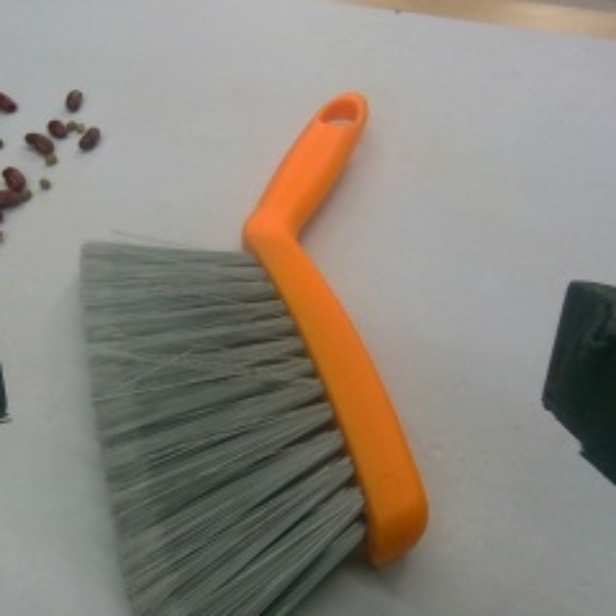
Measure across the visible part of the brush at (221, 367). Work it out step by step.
Physical size ~ 8.2 cm
Endpoints: (90, 387), (362, 346)
Size in the image = sqrt((362 - 90)**2 + (387 - 346)**2) = 275 px
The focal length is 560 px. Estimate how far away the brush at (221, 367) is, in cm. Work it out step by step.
Depth = focal length * physical size / size in the image = 560 * 8.2 / 275 = 16.7 cm
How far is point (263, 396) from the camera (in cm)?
16.1
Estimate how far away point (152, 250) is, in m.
0.198
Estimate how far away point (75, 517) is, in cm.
14.8
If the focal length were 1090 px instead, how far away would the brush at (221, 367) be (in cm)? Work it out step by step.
Depth = focal length * physical size / size in the image = 1090 * 8.2 / 275 = 32.5 cm
